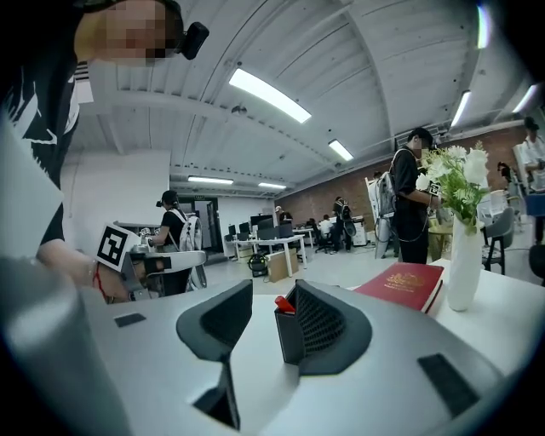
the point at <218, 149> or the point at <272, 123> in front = the point at <272, 123>
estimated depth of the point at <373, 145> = 2.76m
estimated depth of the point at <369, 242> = 3.44m
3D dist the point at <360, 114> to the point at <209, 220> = 5.84m
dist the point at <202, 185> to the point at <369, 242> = 5.68m
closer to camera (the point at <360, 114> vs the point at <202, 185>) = the point at <360, 114>
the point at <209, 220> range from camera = 5.01m
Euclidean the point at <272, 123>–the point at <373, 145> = 2.87m
